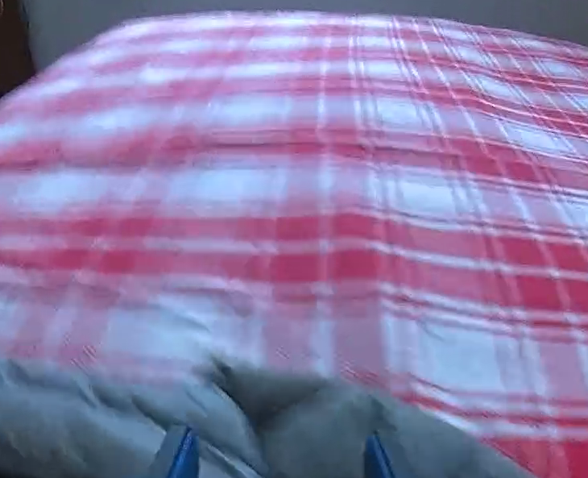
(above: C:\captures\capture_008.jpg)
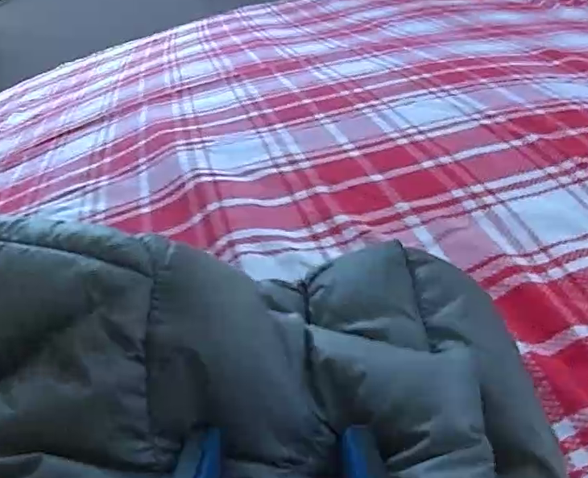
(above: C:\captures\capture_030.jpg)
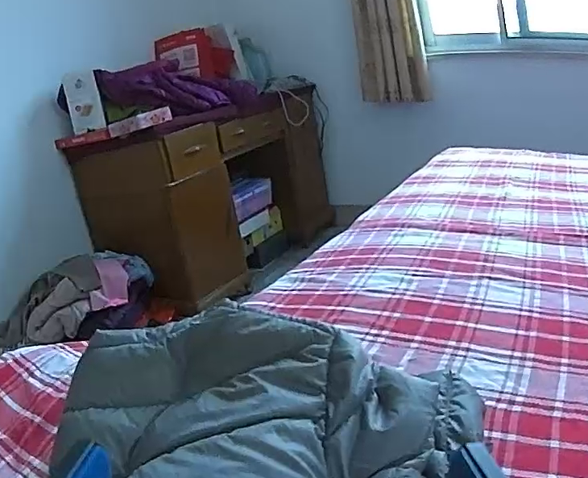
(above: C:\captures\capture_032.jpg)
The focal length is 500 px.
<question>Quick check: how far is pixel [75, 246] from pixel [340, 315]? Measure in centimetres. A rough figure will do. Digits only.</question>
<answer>170</answer>
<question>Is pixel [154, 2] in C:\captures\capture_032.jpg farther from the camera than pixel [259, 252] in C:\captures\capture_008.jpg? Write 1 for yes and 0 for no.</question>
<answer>1</answer>
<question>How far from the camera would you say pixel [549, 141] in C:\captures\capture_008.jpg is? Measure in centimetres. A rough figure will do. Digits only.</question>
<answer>48</answer>
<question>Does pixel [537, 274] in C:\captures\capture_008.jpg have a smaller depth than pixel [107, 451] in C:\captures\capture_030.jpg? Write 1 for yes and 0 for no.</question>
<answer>0</answer>
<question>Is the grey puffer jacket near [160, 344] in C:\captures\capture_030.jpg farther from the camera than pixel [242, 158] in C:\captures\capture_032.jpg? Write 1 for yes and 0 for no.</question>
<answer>0</answer>
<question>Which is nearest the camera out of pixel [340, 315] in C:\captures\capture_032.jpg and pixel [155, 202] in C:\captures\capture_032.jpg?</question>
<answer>pixel [340, 315] in C:\captures\capture_032.jpg</answer>
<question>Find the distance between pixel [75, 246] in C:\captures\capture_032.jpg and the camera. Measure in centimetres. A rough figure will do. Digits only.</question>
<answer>199</answer>
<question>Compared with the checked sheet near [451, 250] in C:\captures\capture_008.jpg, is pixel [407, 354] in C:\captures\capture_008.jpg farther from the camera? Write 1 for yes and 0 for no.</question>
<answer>0</answer>
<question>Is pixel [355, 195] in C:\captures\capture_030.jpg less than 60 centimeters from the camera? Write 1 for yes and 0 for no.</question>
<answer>1</answer>
